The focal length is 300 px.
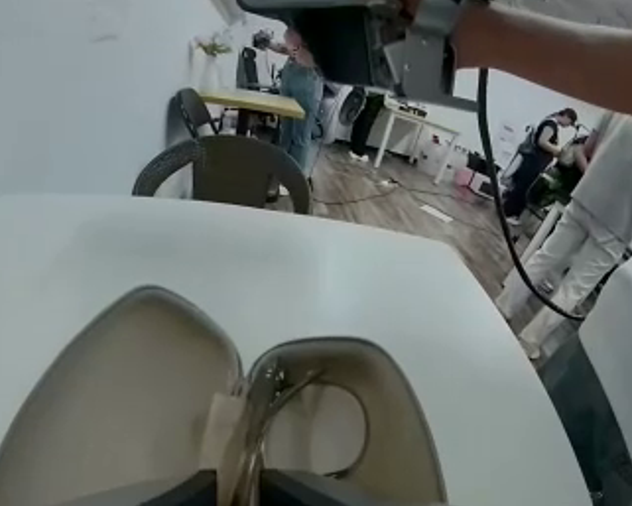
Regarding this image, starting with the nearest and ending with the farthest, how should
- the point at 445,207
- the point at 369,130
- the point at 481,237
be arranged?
the point at 481,237 < the point at 445,207 < the point at 369,130

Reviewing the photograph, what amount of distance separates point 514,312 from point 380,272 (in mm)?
1958

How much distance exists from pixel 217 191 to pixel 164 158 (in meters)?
0.218

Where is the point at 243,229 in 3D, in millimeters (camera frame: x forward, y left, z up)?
(291, 70, 25)

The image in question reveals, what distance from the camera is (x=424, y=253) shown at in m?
0.359

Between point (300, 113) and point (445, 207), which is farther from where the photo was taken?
point (445, 207)

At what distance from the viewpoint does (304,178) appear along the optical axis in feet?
3.151

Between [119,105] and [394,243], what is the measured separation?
0.753 m

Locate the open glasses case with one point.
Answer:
[109,400]

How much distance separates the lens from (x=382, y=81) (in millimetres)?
250

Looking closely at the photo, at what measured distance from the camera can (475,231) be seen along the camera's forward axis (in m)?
3.052

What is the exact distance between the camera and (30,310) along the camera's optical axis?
0.141 meters

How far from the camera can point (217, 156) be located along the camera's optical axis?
39.60 inches

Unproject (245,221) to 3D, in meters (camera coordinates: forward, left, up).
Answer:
(0.305, 0.071, 0.034)

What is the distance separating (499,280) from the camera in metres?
2.305

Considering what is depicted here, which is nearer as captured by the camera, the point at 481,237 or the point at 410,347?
the point at 410,347

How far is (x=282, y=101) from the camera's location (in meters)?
1.730

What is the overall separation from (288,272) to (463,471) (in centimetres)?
19.1
